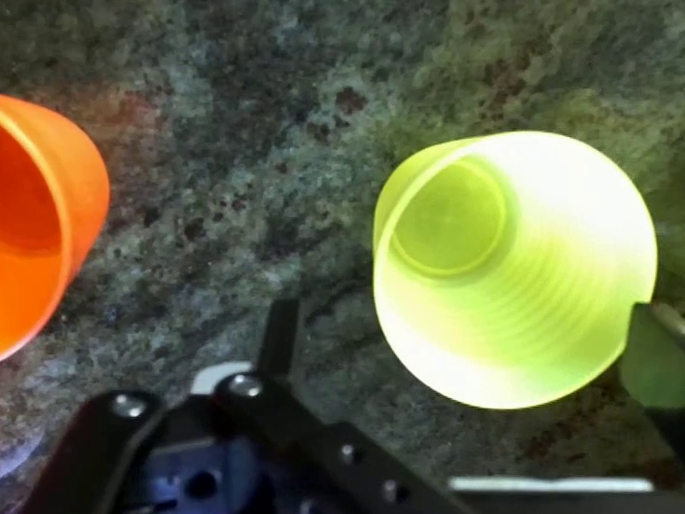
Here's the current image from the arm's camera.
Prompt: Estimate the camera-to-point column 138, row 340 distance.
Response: 26.6 cm

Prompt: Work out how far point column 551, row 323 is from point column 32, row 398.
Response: 19.8 cm

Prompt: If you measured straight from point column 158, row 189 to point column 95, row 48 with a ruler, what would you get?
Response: 5.3 cm

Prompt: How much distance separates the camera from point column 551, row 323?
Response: 21.9 cm

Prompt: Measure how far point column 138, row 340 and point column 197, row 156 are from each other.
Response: 7.6 cm

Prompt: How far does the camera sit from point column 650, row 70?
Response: 25.6 cm

